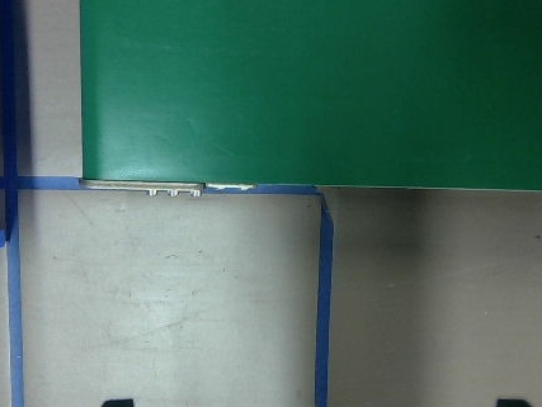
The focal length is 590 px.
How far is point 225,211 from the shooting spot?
0.449 metres

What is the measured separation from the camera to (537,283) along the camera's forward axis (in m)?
0.453

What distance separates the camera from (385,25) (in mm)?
365

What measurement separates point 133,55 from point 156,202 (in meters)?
0.122

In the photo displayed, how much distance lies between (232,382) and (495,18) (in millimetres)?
325

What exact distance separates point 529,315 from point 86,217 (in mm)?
350

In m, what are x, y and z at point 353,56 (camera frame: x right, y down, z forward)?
(0.052, -0.092, 0.367)

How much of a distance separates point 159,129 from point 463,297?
0.264m

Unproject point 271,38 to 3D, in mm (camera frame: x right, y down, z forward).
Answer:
(0, -103, 367)

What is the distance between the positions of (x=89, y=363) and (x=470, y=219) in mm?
317

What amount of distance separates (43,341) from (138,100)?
21.9cm

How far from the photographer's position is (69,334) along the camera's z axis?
1.522 ft

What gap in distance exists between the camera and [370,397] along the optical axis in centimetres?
46.7

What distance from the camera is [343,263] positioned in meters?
0.453

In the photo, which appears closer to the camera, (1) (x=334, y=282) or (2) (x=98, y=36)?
(2) (x=98, y=36)

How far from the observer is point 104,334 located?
0.464 m

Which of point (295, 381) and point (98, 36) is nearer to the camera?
point (98, 36)

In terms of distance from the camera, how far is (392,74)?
36.8 cm

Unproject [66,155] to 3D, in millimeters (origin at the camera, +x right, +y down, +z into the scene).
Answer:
(-154, -36, 445)

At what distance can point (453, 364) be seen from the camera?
0.463m

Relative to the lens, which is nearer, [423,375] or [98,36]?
[98,36]
